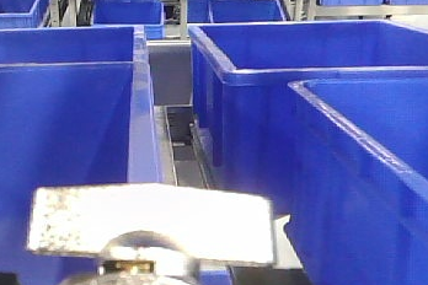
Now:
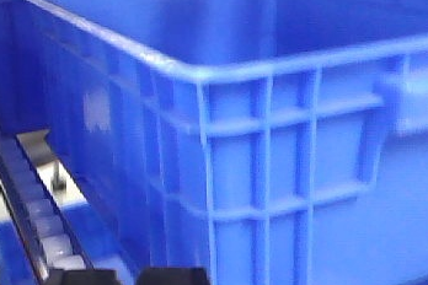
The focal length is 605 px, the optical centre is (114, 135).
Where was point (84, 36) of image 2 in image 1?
[369, 160]
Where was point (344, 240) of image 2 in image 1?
out of view
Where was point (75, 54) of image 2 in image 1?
[352, 172]
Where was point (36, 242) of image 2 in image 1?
out of view
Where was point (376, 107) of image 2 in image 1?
out of view
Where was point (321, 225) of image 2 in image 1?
out of view
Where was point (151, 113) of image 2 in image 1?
out of view
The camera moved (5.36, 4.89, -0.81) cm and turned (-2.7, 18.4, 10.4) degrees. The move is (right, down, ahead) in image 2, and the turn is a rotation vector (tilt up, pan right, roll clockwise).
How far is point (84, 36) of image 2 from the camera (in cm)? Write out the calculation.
In image 1: (369, 160)
Lens distortion: small
Corrected for the turn = (369, 160) rotated by (2.7, -18.4, -10.4) degrees = (160, 104)
Shift in x = 160 - 84 = 76 px
Pixels from centre = 160 - 114 = 46 px
Depth = (focal length * move right - pixels from centre * move ahead) / shift = (605 * 5.36 - 46 * (-0.81)) / 76 = (3242.8 - (-37.26)) / 76 = 3280.06 / 76 = 43.2 cm
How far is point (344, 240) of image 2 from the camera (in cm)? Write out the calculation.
In image 1: out of view, so can't triangulate
Depth by eye: about 33.7 cm
